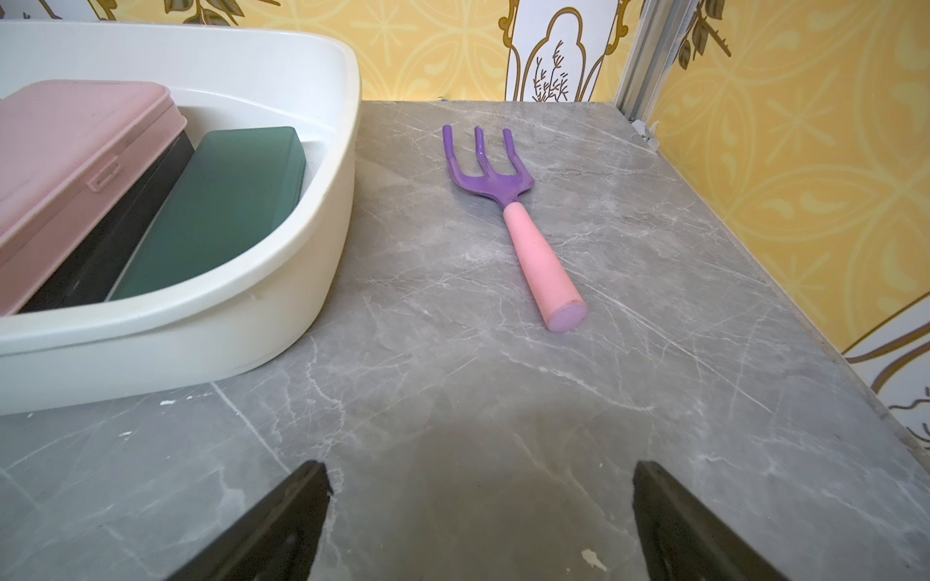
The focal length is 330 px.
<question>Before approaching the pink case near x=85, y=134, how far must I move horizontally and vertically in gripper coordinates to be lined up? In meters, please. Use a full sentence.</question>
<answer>To line the gripper up with the pink case near x=85, y=134 in its own frame, it should move 0.235m to the left and 0.079m up.</answer>
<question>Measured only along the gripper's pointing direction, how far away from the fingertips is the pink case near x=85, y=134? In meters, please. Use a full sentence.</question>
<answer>The forward distance from the fingertips along the gripper's pointing direction to the pink case near x=85, y=134 is 0.151m.</answer>
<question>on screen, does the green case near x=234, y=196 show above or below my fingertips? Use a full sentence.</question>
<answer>The green case near x=234, y=196 appears above the fingertips in the image.</answer>
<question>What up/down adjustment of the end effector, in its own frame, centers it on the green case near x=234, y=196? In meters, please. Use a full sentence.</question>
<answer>The TCP, moving up or down in the gripper's own frame to center on the green case near x=234, y=196, needs to go 0.044m up.</answer>
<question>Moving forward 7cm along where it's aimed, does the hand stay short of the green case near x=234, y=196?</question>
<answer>yes</answer>
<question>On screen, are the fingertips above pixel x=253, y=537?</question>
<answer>Yes.</answer>
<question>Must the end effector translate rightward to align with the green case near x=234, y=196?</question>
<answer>no</answer>
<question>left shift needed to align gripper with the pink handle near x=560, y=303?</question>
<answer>no</answer>
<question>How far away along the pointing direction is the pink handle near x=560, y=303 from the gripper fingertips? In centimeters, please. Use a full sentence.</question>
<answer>The pink handle near x=560, y=303 lies ahead of the gripper tips, along the gripper axis, by 10.6cm.</answer>
